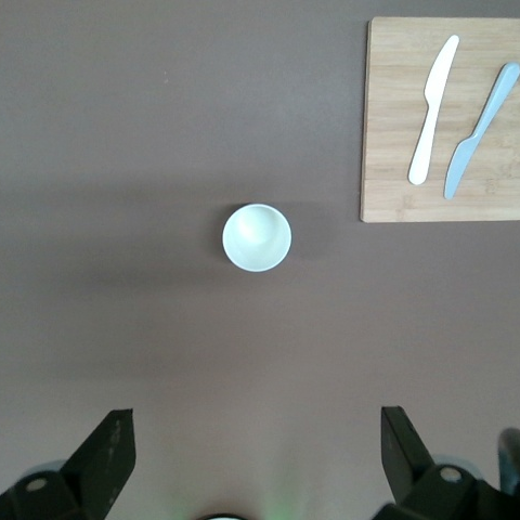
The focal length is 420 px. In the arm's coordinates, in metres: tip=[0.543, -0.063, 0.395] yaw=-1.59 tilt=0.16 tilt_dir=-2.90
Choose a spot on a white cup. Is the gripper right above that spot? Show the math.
White cup: at (257, 235)
Spot straight below the gripper: (260, 229)
Offset right in the picture ≈ -0.004 m
Offset up in the picture ≈ -0.009 m
Picture right, in the arm's axes = (cos(yaw), sin(yaw)) = (cos(-1.59), sin(-1.59)) = (-0.019, -1.000)
Picture up, in the arm's axes = (-sin(yaw), cos(yaw)) = (1.000, -0.019)
Move = offset right × picture right + offset up × picture up = -0.004 × (-0.019, -1.000) + (-0.009) × (1.000, -0.019) = (-0.009, 0.004) m
New position = tip + move = (0.543, -0.063) + (-0.009, 0.004) = (0.534, -0.059) m
Length of the move = √((-0.009)² + 0.004²) = 0.010 m
Lined up (within 0.02 m)? 0.010 < 0.02, so yes
